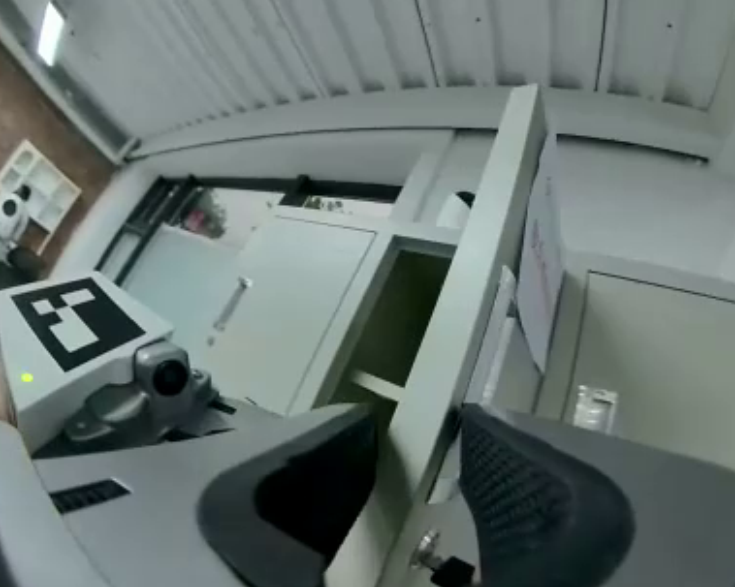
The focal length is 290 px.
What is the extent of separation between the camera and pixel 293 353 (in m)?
0.435

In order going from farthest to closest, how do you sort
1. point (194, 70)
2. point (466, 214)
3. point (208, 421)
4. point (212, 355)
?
point (194, 70) → point (212, 355) → point (466, 214) → point (208, 421)

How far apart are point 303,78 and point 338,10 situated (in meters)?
0.527

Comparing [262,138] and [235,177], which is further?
[235,177]

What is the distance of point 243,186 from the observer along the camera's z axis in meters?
2.337

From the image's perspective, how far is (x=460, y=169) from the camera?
107.0cm

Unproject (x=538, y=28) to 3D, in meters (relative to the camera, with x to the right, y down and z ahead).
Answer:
(0.622, -1.009, 0.731)

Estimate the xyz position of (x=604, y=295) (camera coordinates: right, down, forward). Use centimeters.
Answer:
(28.7, 0.9, 29.2)

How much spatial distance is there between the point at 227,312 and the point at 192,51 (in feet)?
7.300

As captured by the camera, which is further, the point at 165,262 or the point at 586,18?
the point at 165,262

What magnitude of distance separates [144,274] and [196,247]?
74.2cm

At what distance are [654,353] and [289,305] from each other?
509mm

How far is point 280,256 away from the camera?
1.768 ft

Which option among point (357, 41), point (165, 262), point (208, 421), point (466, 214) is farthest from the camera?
point (165, 262)

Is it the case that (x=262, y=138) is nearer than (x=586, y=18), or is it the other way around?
(x=586, y=18)

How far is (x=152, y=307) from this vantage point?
2108mm

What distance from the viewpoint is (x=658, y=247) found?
635 millimetres

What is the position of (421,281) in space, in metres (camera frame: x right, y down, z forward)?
(0.098, -0.020, 0.528)

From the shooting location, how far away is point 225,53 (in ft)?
4.857

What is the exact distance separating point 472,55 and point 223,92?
1.863 meters

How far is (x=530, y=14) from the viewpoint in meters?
0.699

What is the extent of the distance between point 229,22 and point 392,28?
3.386 feet

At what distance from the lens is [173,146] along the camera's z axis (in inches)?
102.65
